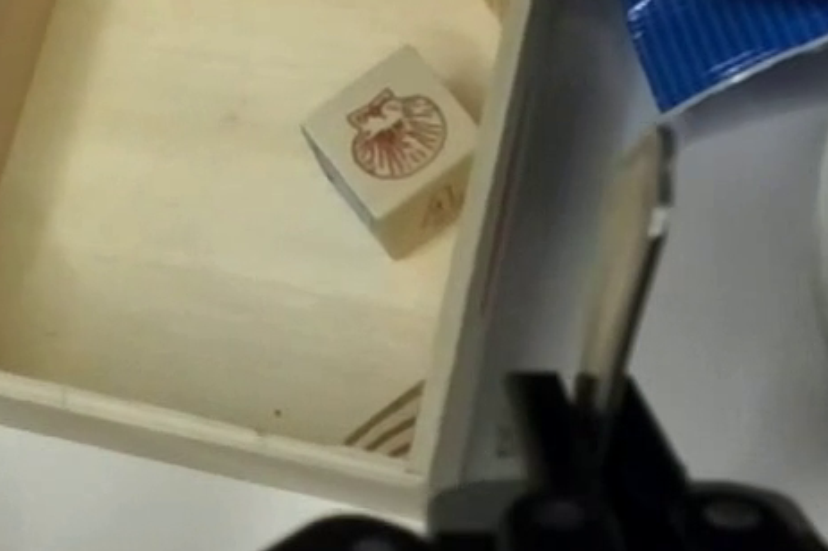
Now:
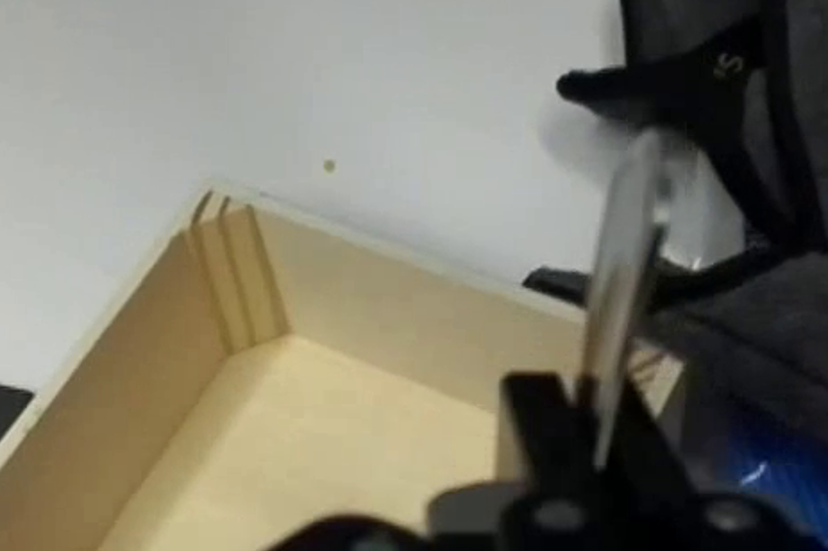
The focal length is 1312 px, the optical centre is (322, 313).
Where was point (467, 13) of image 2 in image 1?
out of view
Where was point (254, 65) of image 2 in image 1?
out of view
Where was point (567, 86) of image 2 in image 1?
out of view
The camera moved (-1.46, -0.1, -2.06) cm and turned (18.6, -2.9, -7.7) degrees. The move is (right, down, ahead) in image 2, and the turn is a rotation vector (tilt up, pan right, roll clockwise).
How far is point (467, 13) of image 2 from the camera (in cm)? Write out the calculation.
Same point in image 1: out of view, so can't triangulate
Estimated depth ~ 44.5 cm
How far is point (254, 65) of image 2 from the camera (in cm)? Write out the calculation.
Same point in image 1: out of view, so can't triangulate
Estimated depth ~ 44.7 cm
